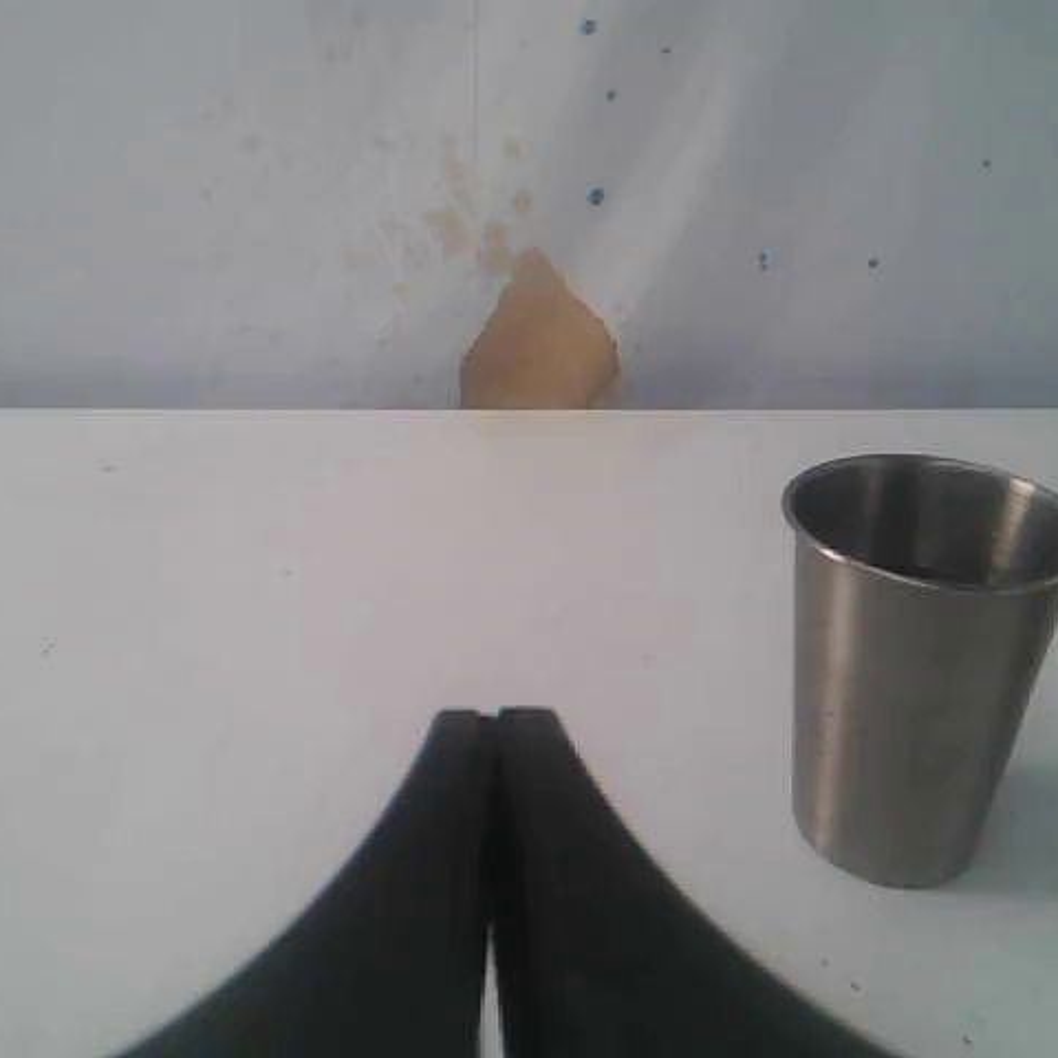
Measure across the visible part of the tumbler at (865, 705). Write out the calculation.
True size ≈ 13.9 cm
Endpoints: (809, 843), (966, 461)
Size in the image = sqrt((966 - 809)^2 + (843 - 461)^2) = 413 px
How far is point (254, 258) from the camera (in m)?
0.740
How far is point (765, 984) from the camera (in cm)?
6.9
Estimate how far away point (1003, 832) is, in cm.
38.1
